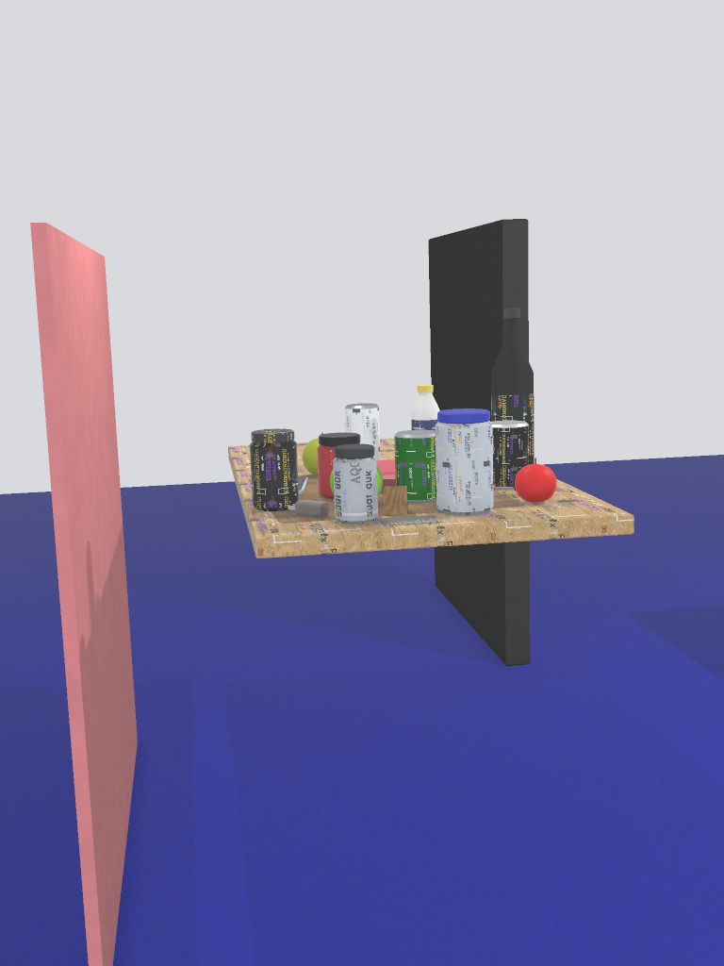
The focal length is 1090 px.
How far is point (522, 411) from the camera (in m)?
1.936
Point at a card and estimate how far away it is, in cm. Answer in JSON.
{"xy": [409, 520], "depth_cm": 161.6}
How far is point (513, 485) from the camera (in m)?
1.784
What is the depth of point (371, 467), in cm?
159.2
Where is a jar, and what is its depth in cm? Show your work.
Location: (355, 484)
Endpoints: (354, 444), (356, 523)
Apparent size = √((356 − 354)² + (523 − 444)²) = 79 px
True size ≈ 11.6 cm
Distance from the camera = focal length × true size / apparent size = 1090 × 11.6 / 79 = 160.1 cm
